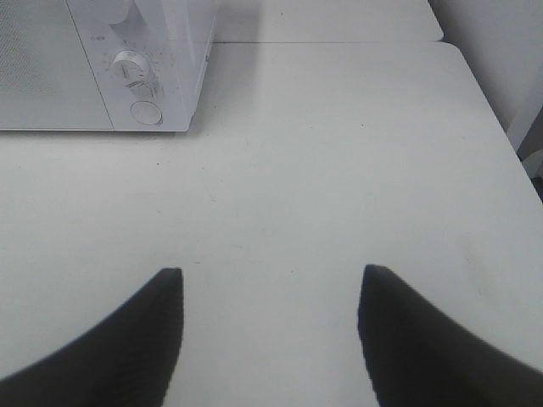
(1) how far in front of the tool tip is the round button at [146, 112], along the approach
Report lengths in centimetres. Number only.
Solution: 40.8
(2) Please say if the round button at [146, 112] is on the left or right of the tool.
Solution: left
